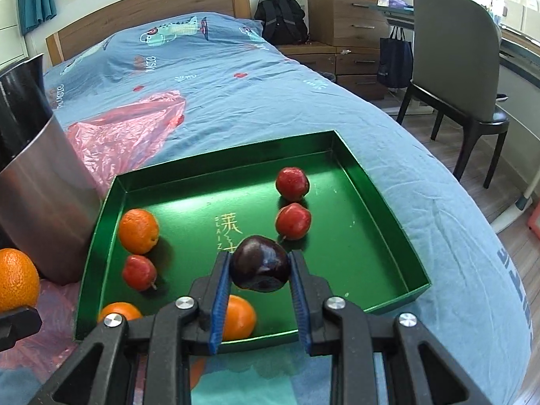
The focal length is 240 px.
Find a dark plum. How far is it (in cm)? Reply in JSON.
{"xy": [260, 265], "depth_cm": 10.3}
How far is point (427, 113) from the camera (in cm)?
146.8
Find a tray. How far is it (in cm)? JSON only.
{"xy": [228, 157], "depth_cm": 29.6}
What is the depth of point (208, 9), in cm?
126.9
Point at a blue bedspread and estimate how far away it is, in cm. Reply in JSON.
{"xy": [228, 69], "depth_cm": 71.5}
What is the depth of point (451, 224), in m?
0.20
